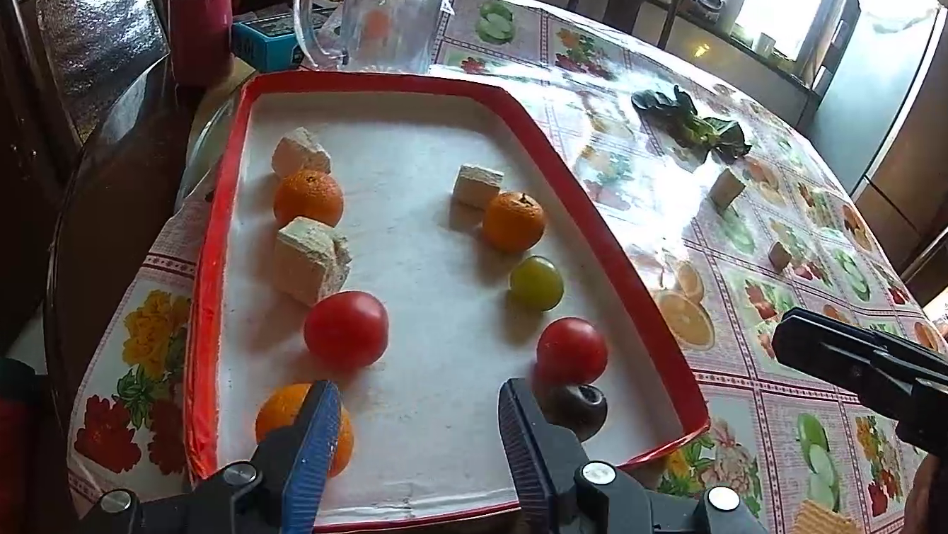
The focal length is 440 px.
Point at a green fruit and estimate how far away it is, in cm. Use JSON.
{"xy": [536, 282], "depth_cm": 20.7}
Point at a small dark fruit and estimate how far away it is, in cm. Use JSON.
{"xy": [575, 408], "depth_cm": 15.8}
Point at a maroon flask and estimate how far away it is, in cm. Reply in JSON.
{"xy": [200, 23], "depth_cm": 34.5}
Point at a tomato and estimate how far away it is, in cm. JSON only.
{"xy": [347, 328], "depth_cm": 16.4}
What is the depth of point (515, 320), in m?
0.213
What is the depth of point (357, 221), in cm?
24.1
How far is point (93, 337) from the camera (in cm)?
19.3
